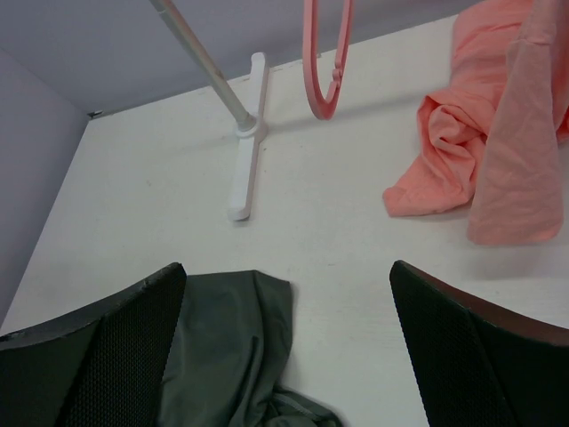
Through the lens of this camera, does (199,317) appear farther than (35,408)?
Yes

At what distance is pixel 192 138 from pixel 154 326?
655mm

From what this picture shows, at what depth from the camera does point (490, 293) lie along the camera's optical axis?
15.17 inches

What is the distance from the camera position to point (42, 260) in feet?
2.465

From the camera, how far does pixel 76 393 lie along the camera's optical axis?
0.074 m

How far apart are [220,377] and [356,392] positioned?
161mm

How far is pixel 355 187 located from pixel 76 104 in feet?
2.769

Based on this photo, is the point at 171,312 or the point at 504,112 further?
the point at 504,112

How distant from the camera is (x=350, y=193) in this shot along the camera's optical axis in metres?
0.512

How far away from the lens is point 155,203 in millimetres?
679

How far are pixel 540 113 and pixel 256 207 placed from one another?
0.408 m

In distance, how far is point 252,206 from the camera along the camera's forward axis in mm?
575

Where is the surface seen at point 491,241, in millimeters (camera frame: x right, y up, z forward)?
(188, -21, 327)

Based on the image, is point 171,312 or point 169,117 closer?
point 171,312

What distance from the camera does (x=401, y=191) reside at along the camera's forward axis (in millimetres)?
468

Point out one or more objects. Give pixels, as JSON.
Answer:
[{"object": "hanger", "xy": [324, 115]}]

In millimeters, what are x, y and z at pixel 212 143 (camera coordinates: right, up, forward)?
(-154, 147, 684)

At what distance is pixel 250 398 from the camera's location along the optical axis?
39.9 centimetres
